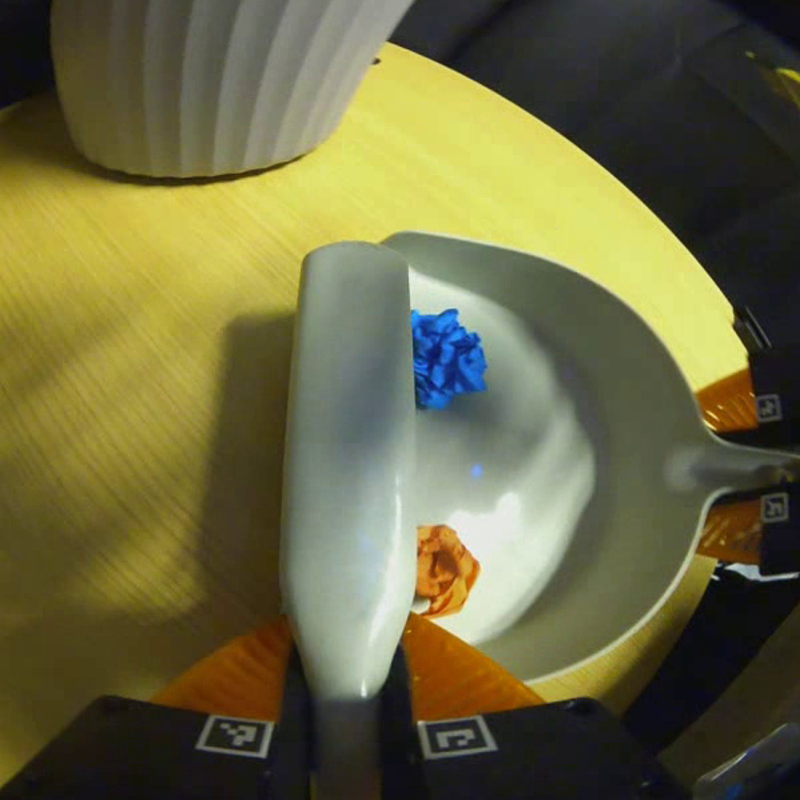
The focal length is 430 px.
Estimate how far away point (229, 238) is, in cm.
19.4
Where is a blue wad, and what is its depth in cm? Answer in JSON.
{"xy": [448, 358], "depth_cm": 16.5}
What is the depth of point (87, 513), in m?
0.15
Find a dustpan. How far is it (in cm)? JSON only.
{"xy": [556, 464], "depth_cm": 19.0}
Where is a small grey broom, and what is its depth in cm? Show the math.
Location: (347, 438)
Edges: (280, 566), (406, 568)
Size in the image = sqrt((406 - 280)**2 + (568 - 566)**2) = 126 px
Actual size ~ 3.2 cm
Distance = focal length * actual size / size in the image = 430 * 3.2 / 126 = 10.9 cm
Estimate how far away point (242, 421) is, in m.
0.17
